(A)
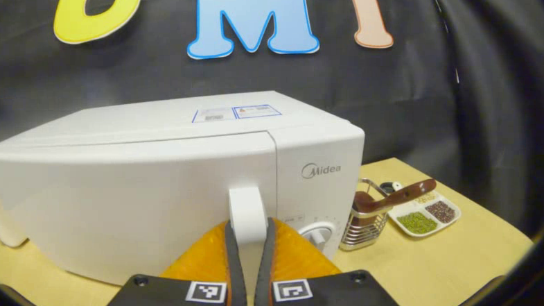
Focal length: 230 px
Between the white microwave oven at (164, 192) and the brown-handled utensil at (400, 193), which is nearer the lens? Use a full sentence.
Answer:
Of the two, the brown-handled utensil at (400, 193) and the white microwave oven at (164, 192), the one nearest the camera is the white microwave oven.
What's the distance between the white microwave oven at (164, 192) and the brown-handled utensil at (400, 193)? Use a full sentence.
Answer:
The Euclidean distance from the white microwave oven at (164, 192) to the brown-handled utensil at (400, 193) measures 25.7 cm.
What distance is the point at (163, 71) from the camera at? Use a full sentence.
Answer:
In this image, the depth of the point at (163, 71) is roughly 46.9 cm.
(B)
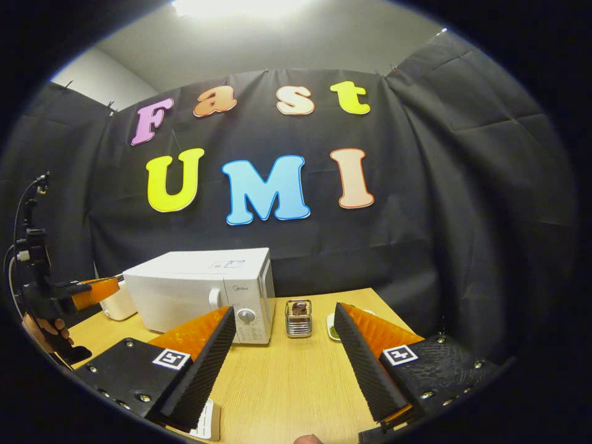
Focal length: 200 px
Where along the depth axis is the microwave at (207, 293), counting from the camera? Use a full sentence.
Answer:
Relative to the camera, the microwave at (207, 293) sits at a depth of 40.2 cm.
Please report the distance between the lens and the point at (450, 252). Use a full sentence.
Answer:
The z-distance from the camera to the point at (450, 252) is 60.8 cm.
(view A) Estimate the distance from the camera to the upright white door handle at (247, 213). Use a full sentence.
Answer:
The camera sees the upright white door handle at (247, 213) at a depth of 14.6 cm.
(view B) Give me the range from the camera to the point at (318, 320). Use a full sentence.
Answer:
Looking through the camera, the point at (318, 320) is about 56.8 cm away.
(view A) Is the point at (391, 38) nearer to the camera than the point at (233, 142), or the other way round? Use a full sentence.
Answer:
Checking the point at (233, 142) against the point at (391, 38), the one with less depth is the point at (233, 142).
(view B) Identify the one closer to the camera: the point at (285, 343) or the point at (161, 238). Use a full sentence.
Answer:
Between the point at (285, 343) and the point at (161, 238), the one that comes first in depth is the point at (285, 343).
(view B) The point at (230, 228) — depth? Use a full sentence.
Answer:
From the lens, the point at (230, 228) is about 79.8 cm away.
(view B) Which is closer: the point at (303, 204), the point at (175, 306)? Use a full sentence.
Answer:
Between the point at (175, 306) and the point at (303, 204), the nearer to the camera turns out to be the point at (175, 306).
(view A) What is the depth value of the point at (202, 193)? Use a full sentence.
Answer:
Seen from the camera, the point at (202, 193) lies at a depth of 16.0 cm.
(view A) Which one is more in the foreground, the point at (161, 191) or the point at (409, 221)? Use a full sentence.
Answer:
Looking at the point at (161, 191) and the point at (409, 221), the camera sits closer to the point at (161, 191).
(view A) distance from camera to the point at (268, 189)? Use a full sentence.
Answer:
The point at (268, 189) lies at roughly 17.2 cm from the camera.
